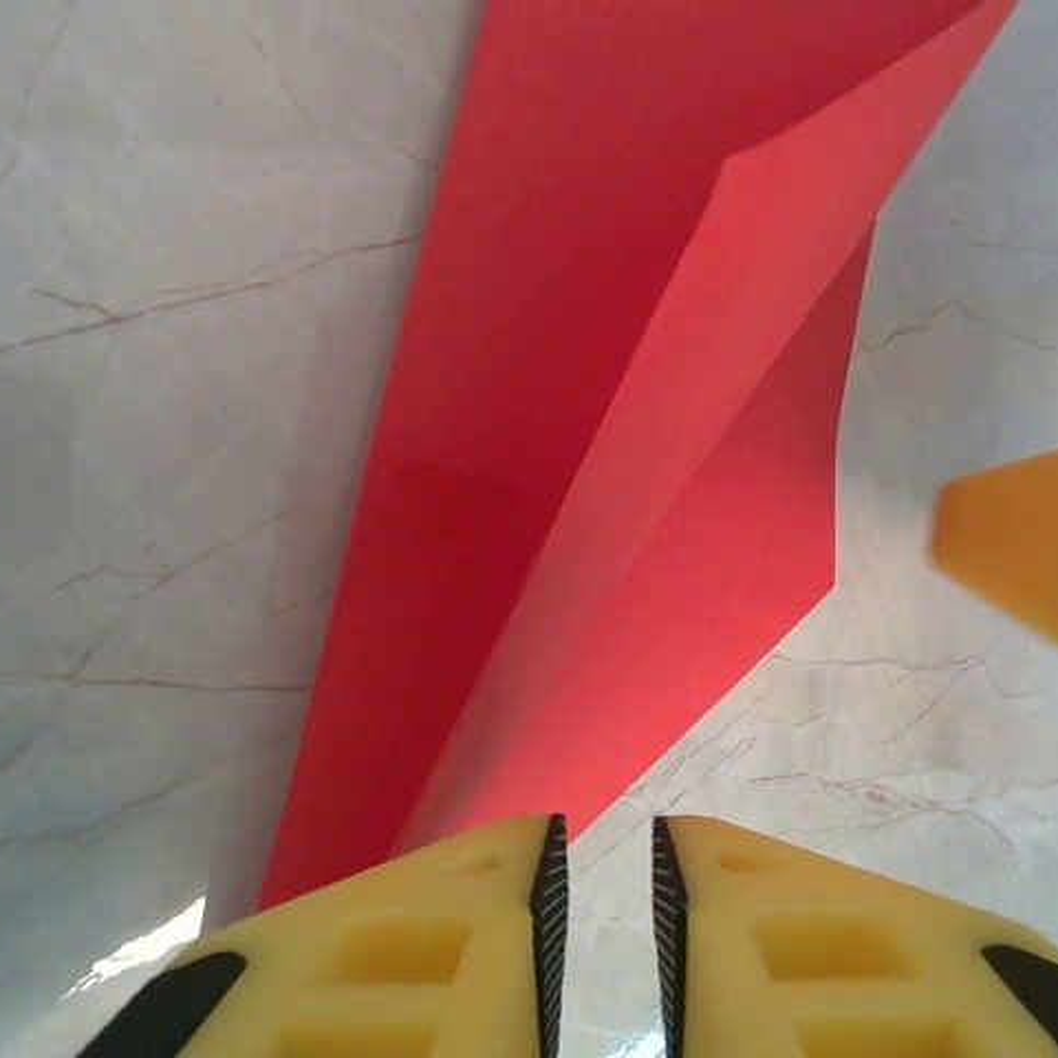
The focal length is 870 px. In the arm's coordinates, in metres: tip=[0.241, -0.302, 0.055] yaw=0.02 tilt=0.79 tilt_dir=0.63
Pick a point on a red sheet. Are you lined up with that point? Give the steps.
Red sheet: pixel (594, 530)
Going straight down, the gripper lands at: (465, 789)
Gap right in the picture ≈ 0.020 m
Gap up in the picture ≈ 0.035 m
Picture right, in the arm's axes = (cos(yaw), sin(yaw)) = (cos(0.02), sin(0.02)) = (1.000, 0.020)
Picture up, in the arm's axes = (-sin(yaw), cos(yaw)) = (-0.020, 1.000)
Move = gap right × picture right + gap up × picture up = 0.020 × (1.000, 0.020) + 0.035 × (-0.020, 1.000) = (0.019, 0.035) m
New position = tip + move = (0.241, -0.302) + (0.019, 0.035) = (0.260, -0.267) m
Length of the move = √(0.019² + 0.035²) = 0.040 m
Lined up (within 0.02 m)? 0.040 ≥ 0.02, so no
